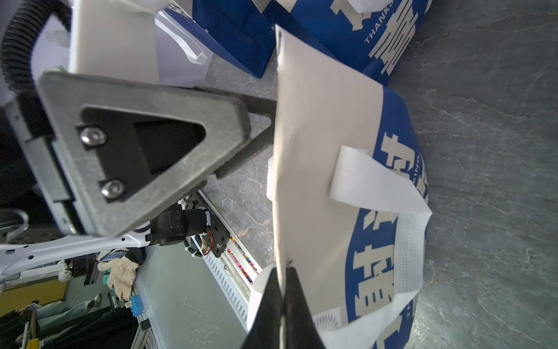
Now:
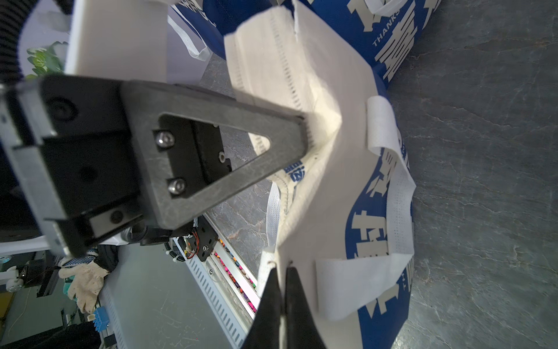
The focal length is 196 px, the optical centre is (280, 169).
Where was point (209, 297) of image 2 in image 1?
[225, 290]
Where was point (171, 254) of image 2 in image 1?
[190, 250]
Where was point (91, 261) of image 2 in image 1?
[123, 256]
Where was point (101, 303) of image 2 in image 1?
[136, 292]
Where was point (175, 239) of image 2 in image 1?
[192, 237]
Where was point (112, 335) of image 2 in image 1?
[147, 320]
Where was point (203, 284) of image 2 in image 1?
[220, 278]
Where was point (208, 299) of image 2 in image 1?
[224, 292]
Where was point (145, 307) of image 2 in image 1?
[171, 297]
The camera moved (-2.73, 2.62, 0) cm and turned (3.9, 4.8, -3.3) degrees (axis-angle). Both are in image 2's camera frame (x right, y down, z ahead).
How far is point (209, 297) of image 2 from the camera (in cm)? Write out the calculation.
Same point in image 1: (225, 290)
Lens distortion: small, but non-square pixels can throw off triangulation
Depth ≈ 44.2 cm
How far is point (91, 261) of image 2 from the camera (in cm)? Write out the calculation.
Same point in image 1: (123, 256)
Lens distortion: small, but non-square pixels can throw off triangulation
Depth ≈ 69.8 cm
